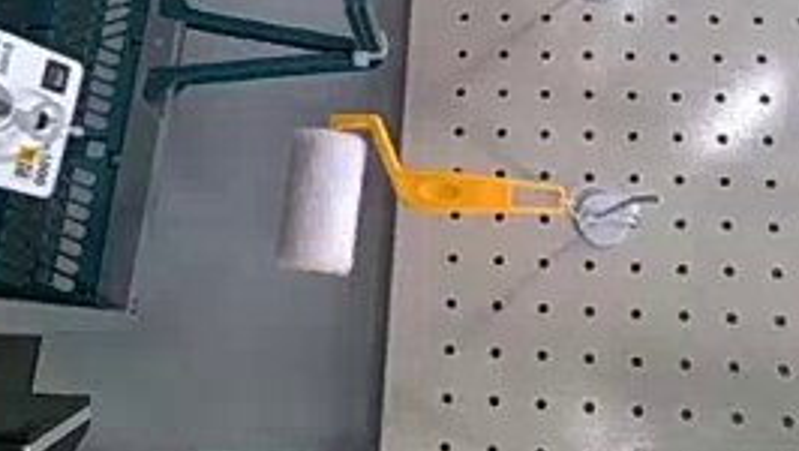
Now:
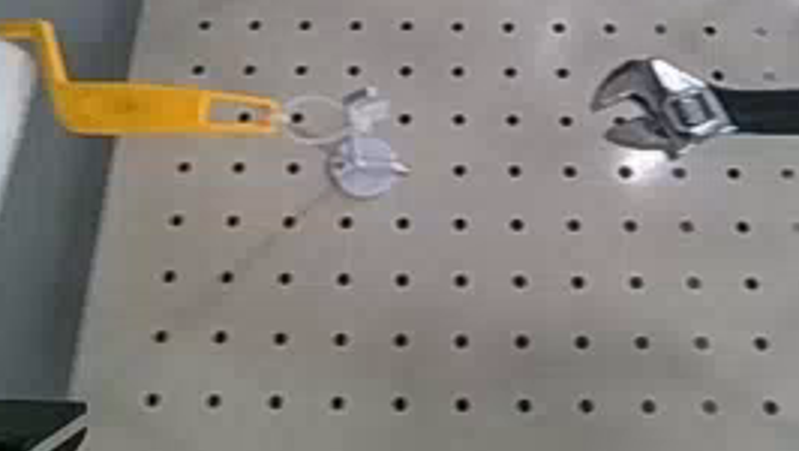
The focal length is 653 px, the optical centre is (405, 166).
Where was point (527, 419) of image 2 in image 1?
[739, 428]
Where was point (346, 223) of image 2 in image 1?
[590, 266]
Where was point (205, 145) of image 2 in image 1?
hidden
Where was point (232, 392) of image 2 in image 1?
[507, 395]
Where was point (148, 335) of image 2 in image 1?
[439, 348]
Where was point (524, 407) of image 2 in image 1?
[737, 419]
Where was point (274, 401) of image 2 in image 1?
[540, 403]
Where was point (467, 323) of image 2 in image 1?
[689, 350]
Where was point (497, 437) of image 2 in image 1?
[715, 441]
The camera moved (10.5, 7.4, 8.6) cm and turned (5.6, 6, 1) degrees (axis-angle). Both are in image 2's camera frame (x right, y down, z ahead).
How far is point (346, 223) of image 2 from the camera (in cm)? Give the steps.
In image 1: (590, 266)
Lens distortion: small
Without the rotation = (590, 266) rotated by (-5.6, -6, -1) degrees = (523, 327)
Disparity in x = 523 - 346 = 177 px
Pixels from centre = 523 - 405 = 118 px
Depth = (focal length · move right - pixels from centre · move ahead) / disparity = (653 · 10.5 - 118 · 8.6) / 177 = (6856.5 - 1014.8) / 177 = 5841.7 / 177 = 33.0 cm
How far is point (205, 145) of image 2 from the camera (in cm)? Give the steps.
In image 1: hidden, so can't triangulate
Depth ≈ 34.6 cm
